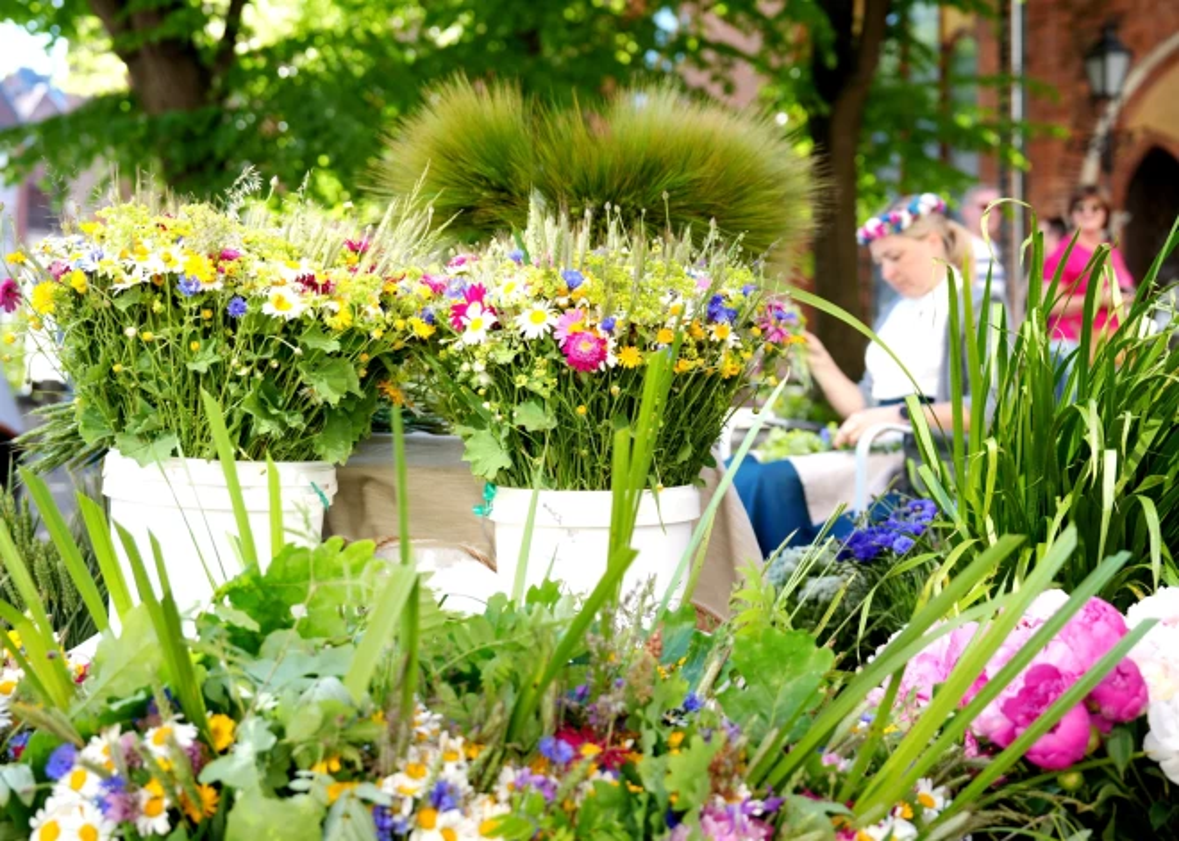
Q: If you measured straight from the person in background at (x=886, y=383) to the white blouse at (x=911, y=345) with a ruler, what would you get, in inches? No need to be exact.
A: 5 inches
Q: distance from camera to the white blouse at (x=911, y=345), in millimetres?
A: 4196 millimetres
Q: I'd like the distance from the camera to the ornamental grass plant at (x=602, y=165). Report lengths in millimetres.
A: 2724 millimetres
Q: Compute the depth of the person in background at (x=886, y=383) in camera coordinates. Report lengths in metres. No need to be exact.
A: 4.13 metres
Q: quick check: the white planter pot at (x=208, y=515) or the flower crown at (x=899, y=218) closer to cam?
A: the white planter pot
